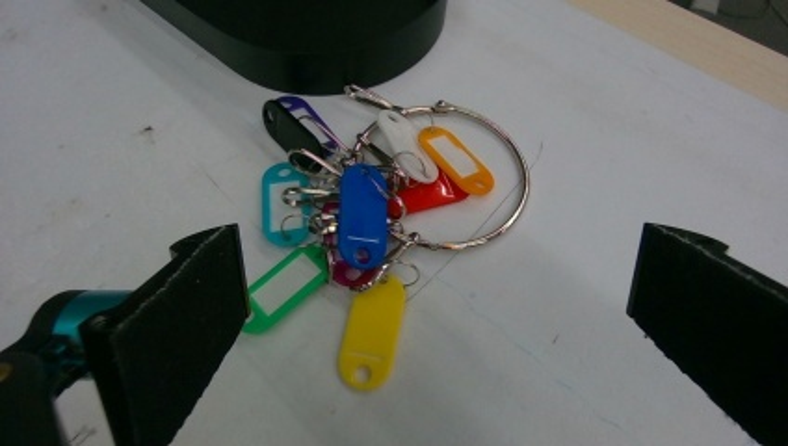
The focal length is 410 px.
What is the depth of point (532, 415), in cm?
15.6
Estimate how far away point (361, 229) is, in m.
0.168
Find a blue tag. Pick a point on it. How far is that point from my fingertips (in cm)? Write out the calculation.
Where the fingertips would meet: pixel (425, 246), depth ≈ 11.2 cm
Blue tag: pixel (363, 235), depth ≈ 16.8 cm
Ahead = object depth - fingertip depth = 16.8 - 11.2 = 5.6 cm
Right of the fingertips ≈ -2.1 cm
Down from the fingertips ≈ -0.1 cm
Total distance = √(ahead² + right² + down²) = √(5.6² + (-2.1)² + (-0.1)²) = 6.0 cm
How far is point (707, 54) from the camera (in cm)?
26.6
